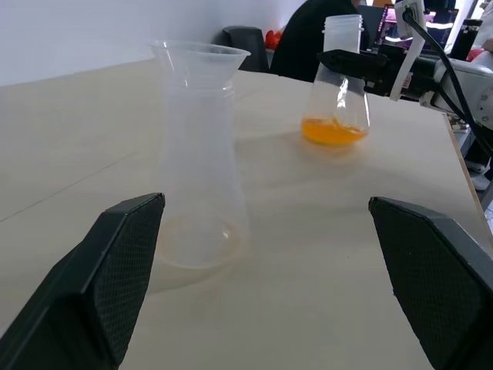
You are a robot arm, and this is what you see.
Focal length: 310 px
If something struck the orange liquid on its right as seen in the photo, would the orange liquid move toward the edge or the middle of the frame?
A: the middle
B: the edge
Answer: A
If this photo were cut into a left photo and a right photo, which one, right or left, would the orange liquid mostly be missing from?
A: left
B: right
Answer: A
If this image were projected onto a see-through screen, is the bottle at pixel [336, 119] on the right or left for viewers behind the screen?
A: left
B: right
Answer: A
